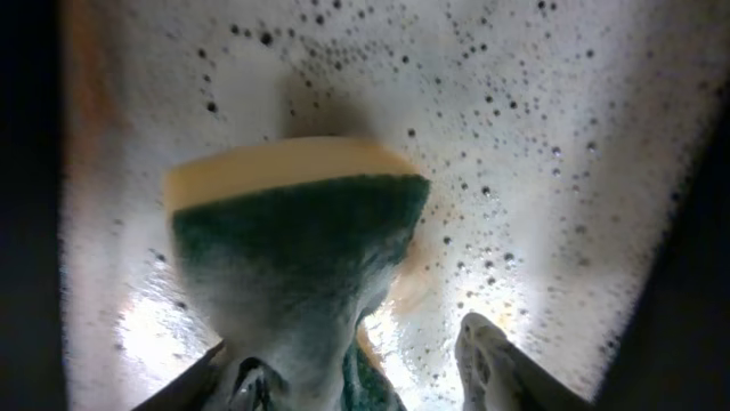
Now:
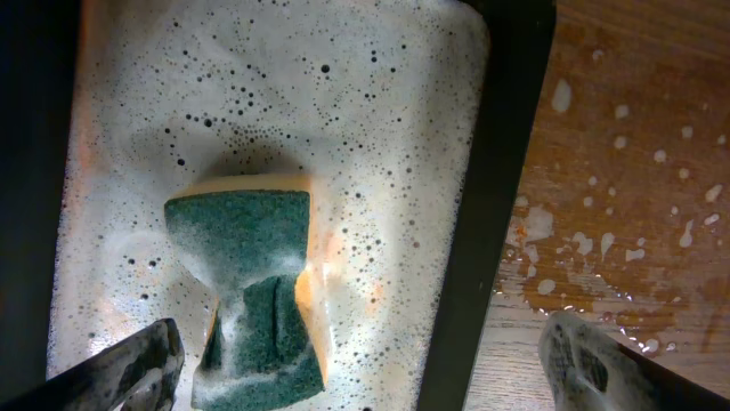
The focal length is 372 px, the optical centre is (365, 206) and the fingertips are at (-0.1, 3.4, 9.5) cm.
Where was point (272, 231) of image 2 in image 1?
[359, 250]
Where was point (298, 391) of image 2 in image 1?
out of view
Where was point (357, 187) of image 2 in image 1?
[488, 178]
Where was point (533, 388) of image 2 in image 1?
out of view
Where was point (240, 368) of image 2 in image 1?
out of view
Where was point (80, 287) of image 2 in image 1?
[97, 287]
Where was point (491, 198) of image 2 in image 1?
out of view
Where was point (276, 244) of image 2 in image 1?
[364, 270]
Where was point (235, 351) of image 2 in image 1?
out of view
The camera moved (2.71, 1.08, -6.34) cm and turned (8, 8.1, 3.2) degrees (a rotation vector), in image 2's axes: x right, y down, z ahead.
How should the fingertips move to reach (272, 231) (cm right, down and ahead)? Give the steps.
Match in image 1: (359, 250)
Lens distortion: small
Corrected for the turn = (359, 250) rotated by (-8, -8.1, -3.2) degrees = (309, 307)
Disparity in y = 307 - 231 = 76 px
Pixels from centre = 307 - 206 = 101 px
Depth = (focal length * move down - pixels from centre * move ahead) / disparity = (372 * 1.08 - 101 * (-6.34)) / 76 = (401.76 - (-640.34)) / 76 = 1042.1 / 76 = 13.7 cm
Right of the camera = (x - centre x) * depth / focal length = (272 - 365) * 13.7 / 372 = -3.4 cm
Down from the camera = (y - centre y) * depth / focal length = (231 - 206) * 13.7 / 372 = 0.9 cm
From the fingertips = (right, down, depth) - fingertips = (-3.4, 0.9, 13.7) - (-0.1, 3.4, 9.5) = (-3.3, -2.5, 4.2) cm
Between the fingers? no
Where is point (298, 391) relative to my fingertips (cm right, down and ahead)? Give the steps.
Match in image 1: out of view, so can't triangulate
Estimated depth ≈ 15.3 cm
Right of the camera = (x - centre x) * depth / focal length = (298 - 365) * 15.3 / 372 = -2.8 cm
Down from the camera = (y - centre y) * depth / focal length = (391 - 206) * 15.3 / 372 = 7.6 cm
From the fingertips = (right, down, depth) - fingertips = (-2.8, 7.6, 15.3) - (-0.1, 3.4, 9.5) = (-2.7, 4.2, 5.8) cm
Between the fingers? no
